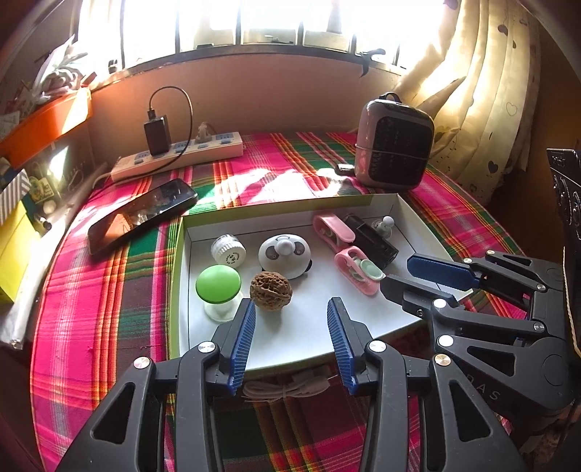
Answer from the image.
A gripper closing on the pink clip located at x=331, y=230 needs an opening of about 3 cm.
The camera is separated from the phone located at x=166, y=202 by 25 cm.
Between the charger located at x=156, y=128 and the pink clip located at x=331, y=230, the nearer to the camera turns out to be the pink clip.
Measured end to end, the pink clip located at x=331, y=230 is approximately 4 cm.
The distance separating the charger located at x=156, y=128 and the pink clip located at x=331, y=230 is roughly 34 cm.
